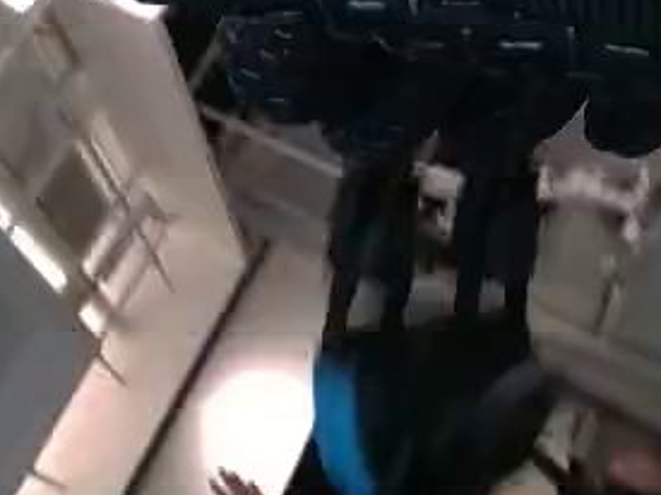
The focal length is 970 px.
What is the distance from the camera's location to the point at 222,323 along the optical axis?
4.839m

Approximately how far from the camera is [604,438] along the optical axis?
4.269 metres

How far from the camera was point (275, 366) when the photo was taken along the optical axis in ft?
15.517

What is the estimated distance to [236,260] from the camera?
4933 millimetres

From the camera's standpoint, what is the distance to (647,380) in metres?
4.211

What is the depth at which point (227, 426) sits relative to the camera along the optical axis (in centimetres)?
464.8

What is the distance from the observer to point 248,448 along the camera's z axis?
4594 mm

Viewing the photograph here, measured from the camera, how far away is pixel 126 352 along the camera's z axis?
4.821 meters

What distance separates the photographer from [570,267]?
453.6cm
